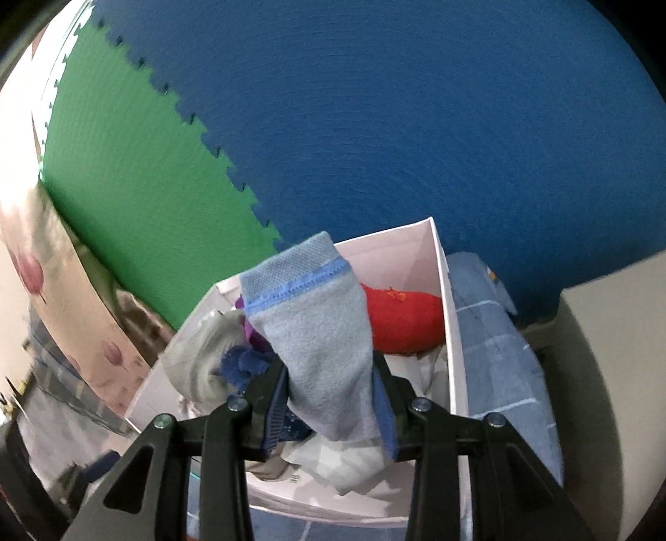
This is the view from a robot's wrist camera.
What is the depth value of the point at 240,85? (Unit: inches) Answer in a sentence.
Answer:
From where the picture was taken, the point at 240,85 is about 9.7 inches away.
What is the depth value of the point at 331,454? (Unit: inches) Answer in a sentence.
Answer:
From where the picture was taken, the point at 331,454 is about 5.2 inches away.
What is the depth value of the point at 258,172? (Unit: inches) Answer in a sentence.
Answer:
From where the picture was taken, the point at 258,172 is about 13.7 inches away.
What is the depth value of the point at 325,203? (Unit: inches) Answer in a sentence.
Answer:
From where the picture was taken, the point at 325,203 is about 14.4 inches away.
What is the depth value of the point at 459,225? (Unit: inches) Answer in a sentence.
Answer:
From where the picture was taken, the point at 459,225 is about 13.1 inches away.
